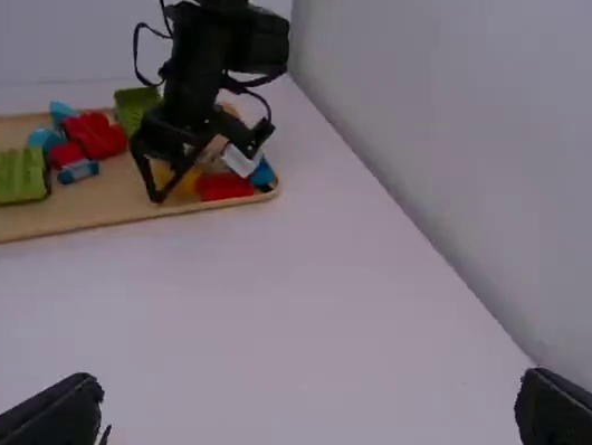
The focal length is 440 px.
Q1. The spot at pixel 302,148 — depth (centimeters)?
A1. 69.9 cm.

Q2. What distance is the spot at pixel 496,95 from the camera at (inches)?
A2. 18.3 in.

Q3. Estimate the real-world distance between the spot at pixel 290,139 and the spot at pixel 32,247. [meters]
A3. 0.400 m.

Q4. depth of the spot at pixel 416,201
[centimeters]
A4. 61.6 cm.

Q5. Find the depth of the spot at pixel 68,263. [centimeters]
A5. 46.2 cm.

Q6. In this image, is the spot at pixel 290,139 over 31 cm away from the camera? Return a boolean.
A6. True

